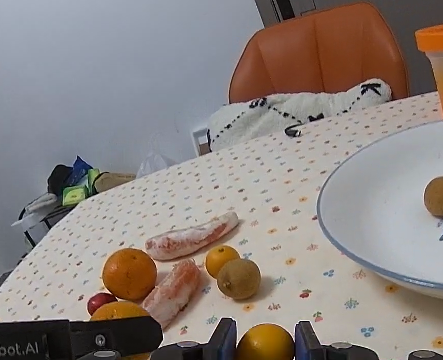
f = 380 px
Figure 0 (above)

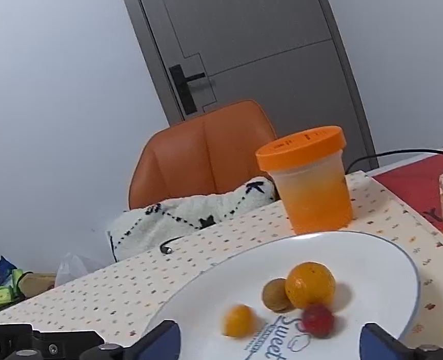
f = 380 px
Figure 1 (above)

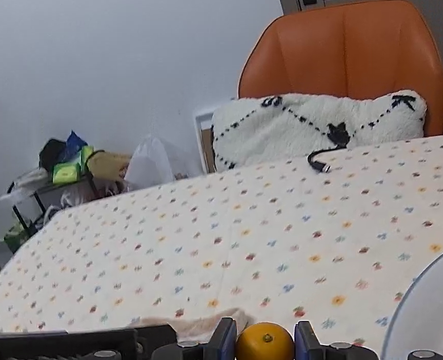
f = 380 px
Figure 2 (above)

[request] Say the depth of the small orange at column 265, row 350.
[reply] 0.4 feet.
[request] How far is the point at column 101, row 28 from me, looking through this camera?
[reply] 5.4 feet.
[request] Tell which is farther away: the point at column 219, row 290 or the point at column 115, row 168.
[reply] The point at column 115, row 168.
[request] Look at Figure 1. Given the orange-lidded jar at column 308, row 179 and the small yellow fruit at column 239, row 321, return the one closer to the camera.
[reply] The small yellow fruit.
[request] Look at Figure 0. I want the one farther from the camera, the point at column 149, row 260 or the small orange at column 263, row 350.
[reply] The point at column 149, row 260.
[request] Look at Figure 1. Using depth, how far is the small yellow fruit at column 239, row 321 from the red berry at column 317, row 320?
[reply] 0.2 feet.
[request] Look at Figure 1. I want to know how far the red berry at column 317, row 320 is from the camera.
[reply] 0.8 feet.
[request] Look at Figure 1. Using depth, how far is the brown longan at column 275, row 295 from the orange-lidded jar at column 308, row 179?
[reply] 0.5 feet.
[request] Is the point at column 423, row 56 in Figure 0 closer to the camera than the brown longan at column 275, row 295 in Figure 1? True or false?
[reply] False.
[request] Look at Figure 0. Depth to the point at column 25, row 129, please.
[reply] 6.6 feet.
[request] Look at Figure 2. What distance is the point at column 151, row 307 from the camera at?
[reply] 0.9 feet.
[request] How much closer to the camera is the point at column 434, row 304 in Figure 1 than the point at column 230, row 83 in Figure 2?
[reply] 4.6 feet.
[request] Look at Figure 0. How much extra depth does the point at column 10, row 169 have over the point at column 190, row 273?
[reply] 6.2 feet.
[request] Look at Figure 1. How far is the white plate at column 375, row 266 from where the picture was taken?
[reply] 0.9 feet.
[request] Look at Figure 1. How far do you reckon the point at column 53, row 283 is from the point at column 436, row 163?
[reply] 5.8 feet.
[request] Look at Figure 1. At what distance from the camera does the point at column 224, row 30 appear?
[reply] 5.5 feet.
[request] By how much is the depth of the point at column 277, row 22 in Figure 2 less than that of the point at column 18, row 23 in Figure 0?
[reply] 2.9 feet.
